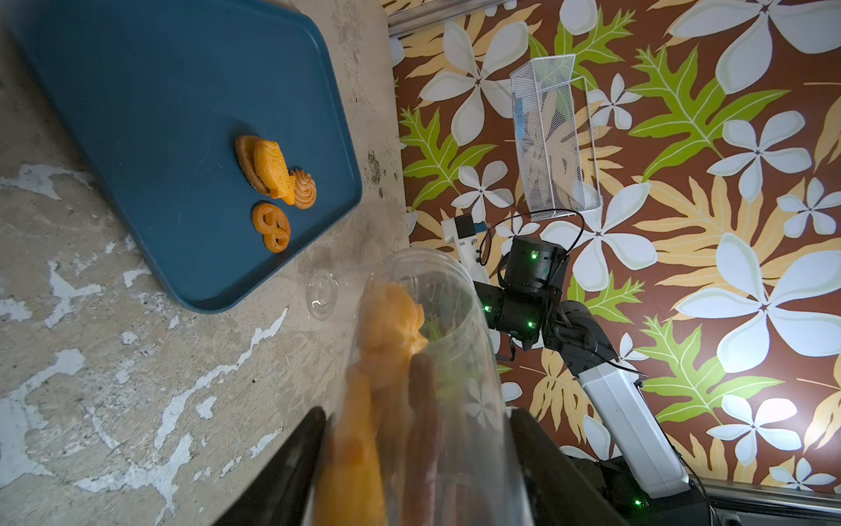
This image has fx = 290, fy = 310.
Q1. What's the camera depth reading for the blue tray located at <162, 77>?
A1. about 20.7cm

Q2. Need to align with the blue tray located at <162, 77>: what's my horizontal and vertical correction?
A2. left by 18.1cm, up by 10.2cm

